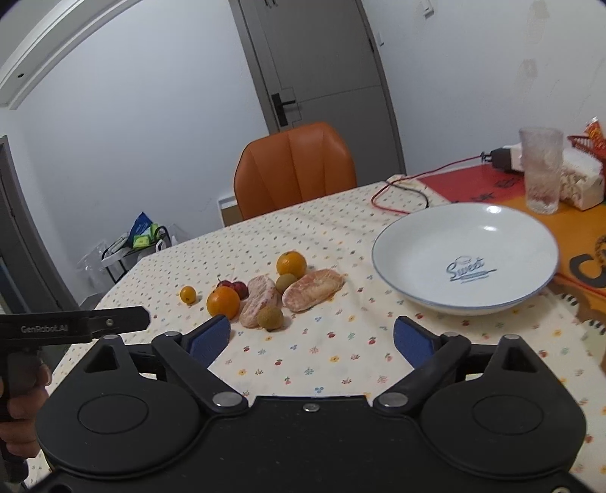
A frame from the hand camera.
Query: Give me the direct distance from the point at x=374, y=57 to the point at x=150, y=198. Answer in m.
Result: About 1.99 m
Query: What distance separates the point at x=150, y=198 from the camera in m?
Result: About 1.95 m
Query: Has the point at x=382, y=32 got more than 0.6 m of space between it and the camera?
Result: Yes
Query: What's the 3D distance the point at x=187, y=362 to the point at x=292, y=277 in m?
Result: About 0.28 m
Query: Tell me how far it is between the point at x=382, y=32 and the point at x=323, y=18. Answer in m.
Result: About 0.45 m
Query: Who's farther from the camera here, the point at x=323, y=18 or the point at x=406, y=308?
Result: The point at x=323, y=18
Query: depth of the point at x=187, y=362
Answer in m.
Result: About 0.07 m
